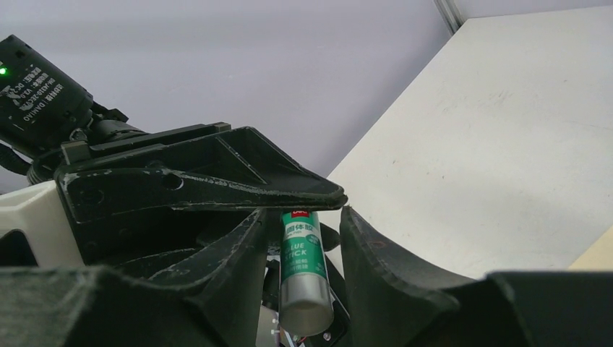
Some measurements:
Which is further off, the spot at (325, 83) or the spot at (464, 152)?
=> the spot at (325, 83)
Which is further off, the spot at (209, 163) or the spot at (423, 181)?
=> the spot at (423, 181)
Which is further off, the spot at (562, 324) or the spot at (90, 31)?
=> the spot at (90, 31)
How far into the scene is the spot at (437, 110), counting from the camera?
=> Estimated at 70.3 cm.
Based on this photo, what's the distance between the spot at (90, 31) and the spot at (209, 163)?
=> ~60.2 cm
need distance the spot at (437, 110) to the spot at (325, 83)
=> Best guess: 28.1 cm.
